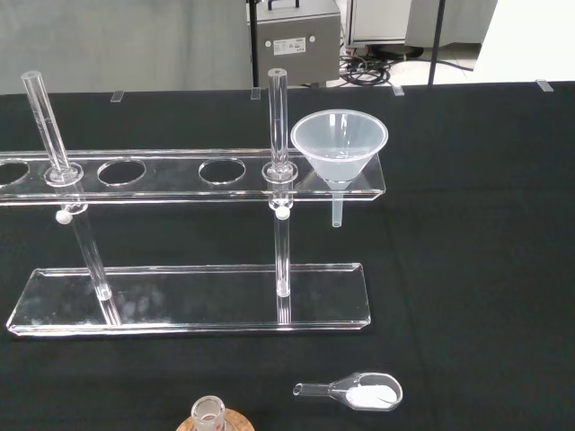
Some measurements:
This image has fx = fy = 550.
The camera depth at the cone-shaped funnel @ (339, 147) is 54.3 cm.
The camera depth at the surface at (7, 263) is 70.1 cm.
The camera depth at the surface at (393, 171) is 85.5 cm.
The camera depth at the surface at (46, 184) is 51.3 cm.
